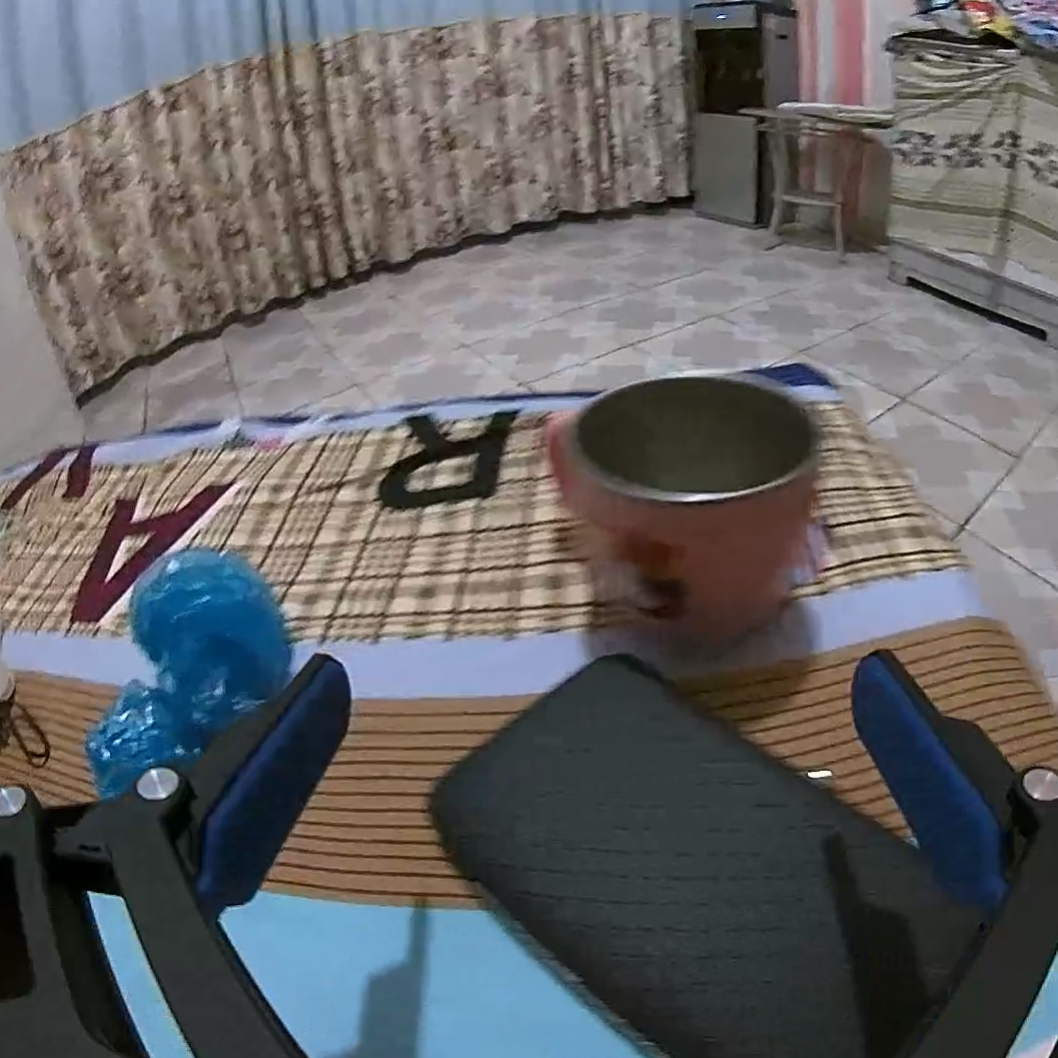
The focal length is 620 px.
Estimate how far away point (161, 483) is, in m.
0.30
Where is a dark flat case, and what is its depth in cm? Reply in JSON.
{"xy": [677, 850], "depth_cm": 13.1}
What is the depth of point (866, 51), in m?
1.91
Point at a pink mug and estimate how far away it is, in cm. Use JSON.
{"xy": [687, 509], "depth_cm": 15.8}
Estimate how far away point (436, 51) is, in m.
1.88
